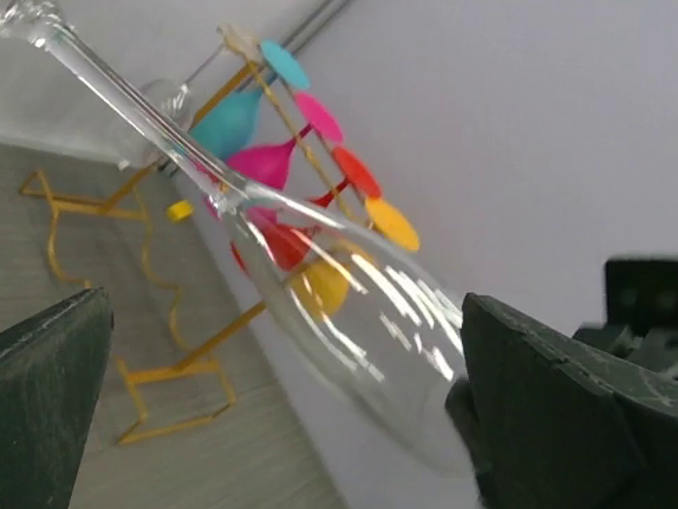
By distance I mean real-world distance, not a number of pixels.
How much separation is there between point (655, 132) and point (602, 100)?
72mm

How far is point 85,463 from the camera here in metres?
0.575

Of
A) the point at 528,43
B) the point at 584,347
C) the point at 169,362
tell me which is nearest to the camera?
the point at 584,347

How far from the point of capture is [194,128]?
70.2cm

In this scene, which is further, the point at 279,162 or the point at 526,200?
the point at 526,200

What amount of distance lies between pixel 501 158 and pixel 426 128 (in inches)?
4.56

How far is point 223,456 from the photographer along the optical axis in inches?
28.78

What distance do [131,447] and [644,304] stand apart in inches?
20.71

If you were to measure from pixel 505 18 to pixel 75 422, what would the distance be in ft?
2.713

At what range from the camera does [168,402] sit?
2.328 feet

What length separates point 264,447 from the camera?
0.798 metres

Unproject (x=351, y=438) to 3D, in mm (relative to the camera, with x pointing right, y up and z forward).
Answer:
(17, -272, 900)

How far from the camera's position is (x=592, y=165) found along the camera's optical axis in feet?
2.520

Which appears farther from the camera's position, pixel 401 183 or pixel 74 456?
pixel 401 183

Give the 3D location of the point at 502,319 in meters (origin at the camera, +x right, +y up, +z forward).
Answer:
(0.033, -0.013, 0.124)

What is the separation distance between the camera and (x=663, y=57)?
2.408 feet

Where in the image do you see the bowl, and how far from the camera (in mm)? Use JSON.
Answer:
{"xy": [359, 312], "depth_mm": 194}

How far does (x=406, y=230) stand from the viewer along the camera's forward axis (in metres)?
0.647
